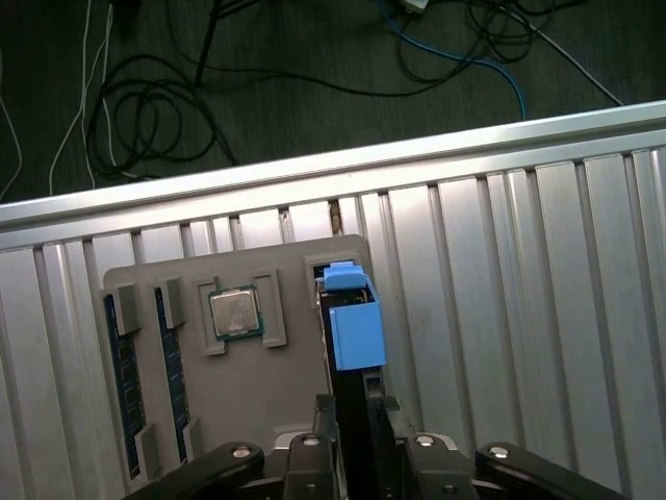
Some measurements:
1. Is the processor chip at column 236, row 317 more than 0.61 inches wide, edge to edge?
yes
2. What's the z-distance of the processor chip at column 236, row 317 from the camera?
~12.1 inches
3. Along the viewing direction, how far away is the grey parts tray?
~12.6 inches
